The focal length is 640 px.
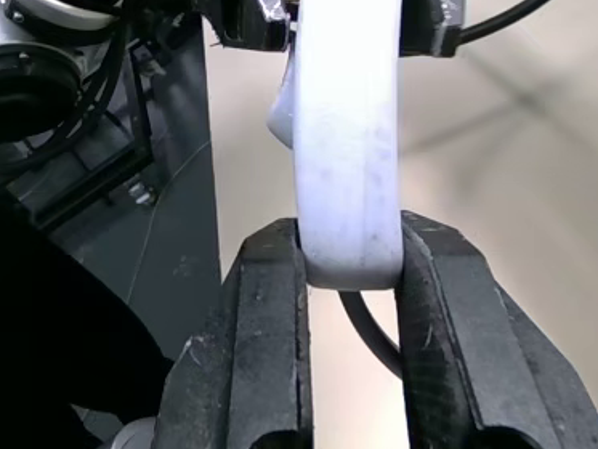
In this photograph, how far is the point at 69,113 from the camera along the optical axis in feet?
1.003

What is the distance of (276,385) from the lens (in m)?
0.064

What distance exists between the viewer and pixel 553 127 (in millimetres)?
252

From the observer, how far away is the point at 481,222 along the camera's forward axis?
0.245 meters

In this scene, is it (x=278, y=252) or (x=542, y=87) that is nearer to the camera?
(x=278, y=252)

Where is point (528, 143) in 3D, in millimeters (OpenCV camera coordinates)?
(92, -33, 253)

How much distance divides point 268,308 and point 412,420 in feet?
0.074

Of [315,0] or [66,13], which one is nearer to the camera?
[315,0]

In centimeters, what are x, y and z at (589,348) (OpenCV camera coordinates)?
(8.7, 3.7, 19.6)

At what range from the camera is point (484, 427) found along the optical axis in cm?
6.2

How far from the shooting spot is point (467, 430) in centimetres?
6.3

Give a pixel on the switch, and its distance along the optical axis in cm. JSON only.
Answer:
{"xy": [351, 82], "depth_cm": 8.4}

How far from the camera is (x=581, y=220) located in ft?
0.729

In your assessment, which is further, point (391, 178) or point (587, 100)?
point (587, 100)

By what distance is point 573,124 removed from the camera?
0.248 metres
